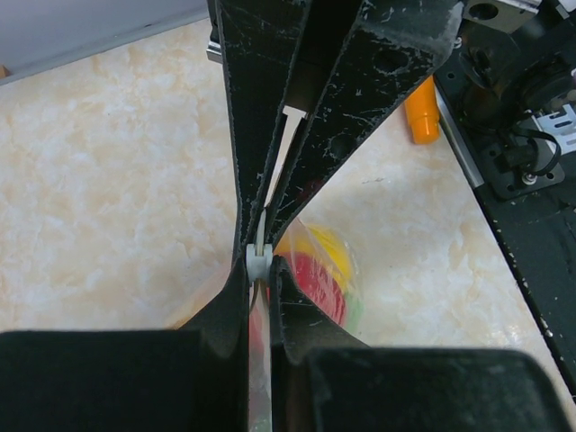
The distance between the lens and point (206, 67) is 47.9 cm.
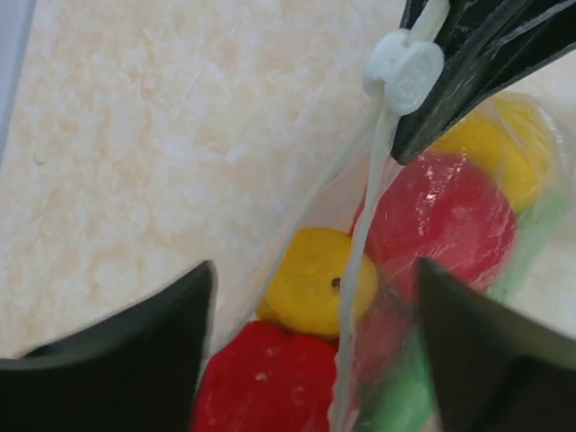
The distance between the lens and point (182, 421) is 11.0 cm.
